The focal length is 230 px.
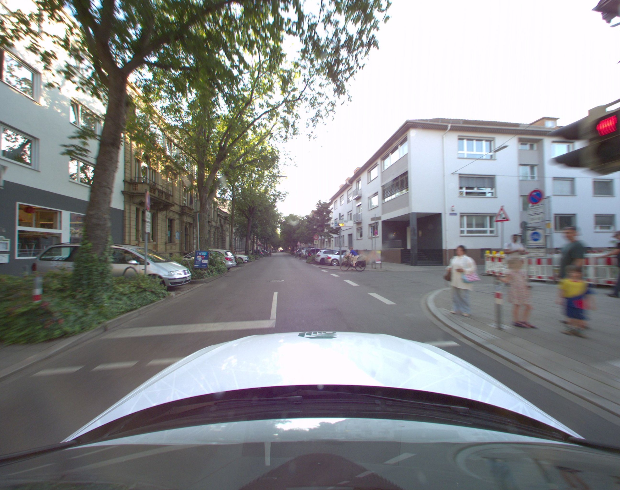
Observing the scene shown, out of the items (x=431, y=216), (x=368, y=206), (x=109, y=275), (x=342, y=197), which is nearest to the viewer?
(x=109, y=275)

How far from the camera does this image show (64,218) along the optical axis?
35.8 feet

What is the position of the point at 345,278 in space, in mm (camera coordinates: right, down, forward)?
(1501, 1689, 11383)

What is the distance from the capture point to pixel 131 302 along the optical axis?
222 inches

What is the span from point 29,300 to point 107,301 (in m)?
1.29

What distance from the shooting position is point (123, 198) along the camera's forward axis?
14.9m

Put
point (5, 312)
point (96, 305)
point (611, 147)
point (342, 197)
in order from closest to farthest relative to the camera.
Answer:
1. point (611, 147)
2. point (5, 312)
3. point (96, 305)
4. point (342, 197)

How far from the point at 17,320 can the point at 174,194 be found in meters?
20.9

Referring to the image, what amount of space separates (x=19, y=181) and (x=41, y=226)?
3955mm

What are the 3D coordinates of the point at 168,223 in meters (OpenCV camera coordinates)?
(-13.34, -1.81, 21.17)

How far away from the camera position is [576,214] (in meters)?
19.5

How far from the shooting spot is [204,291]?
8.77 meters

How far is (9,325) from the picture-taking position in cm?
386

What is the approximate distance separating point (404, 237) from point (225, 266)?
16.8 metres

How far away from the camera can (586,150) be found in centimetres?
275

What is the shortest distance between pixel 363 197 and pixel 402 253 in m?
10.7

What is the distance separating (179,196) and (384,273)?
21.2 m

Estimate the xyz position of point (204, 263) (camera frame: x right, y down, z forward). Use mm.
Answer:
(-5532, 985, 11729)

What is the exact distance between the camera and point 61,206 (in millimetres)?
10762

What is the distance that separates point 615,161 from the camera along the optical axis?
2.53 meters

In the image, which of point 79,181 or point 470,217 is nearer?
point 79,181

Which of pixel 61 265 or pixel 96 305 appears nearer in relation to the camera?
pixel 96 305
